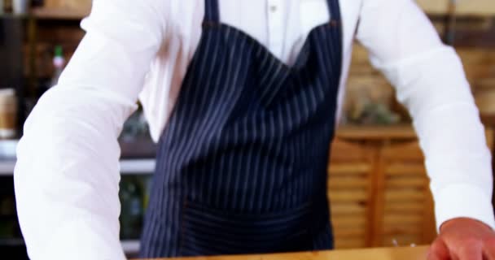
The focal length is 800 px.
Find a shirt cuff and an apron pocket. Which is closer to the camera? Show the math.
Shirt cuff: at (463, 204), depth ≈ 148.1 cm
Apron pocket: at (243, 231), depth ≈ 165.8 cm
Comparison: 148.1 < 165.8
Closer: shirt cuff
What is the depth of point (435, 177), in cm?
154.0
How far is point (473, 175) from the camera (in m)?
1.510
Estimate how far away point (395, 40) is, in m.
1.642
